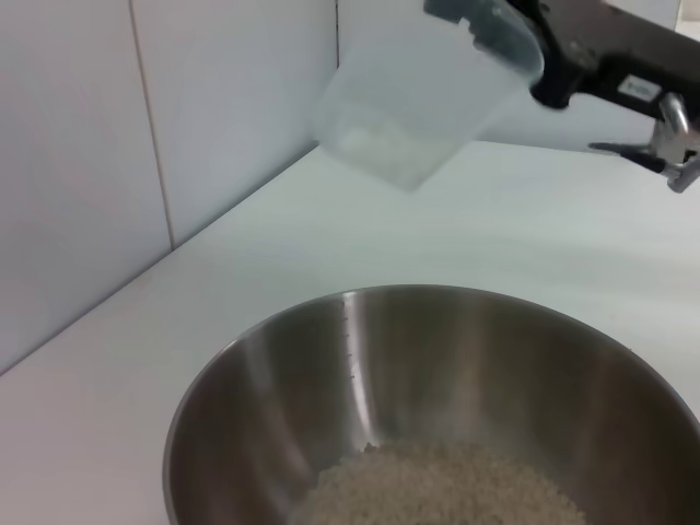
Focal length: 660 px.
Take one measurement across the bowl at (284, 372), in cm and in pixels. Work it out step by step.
Actual size ≈ 22.1 cm
Edge pixels: (179, 404), (686, 404)
Apparent size = 686 - 179 = 507 px
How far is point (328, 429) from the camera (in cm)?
37.5
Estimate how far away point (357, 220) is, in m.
0.651
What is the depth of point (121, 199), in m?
0.537
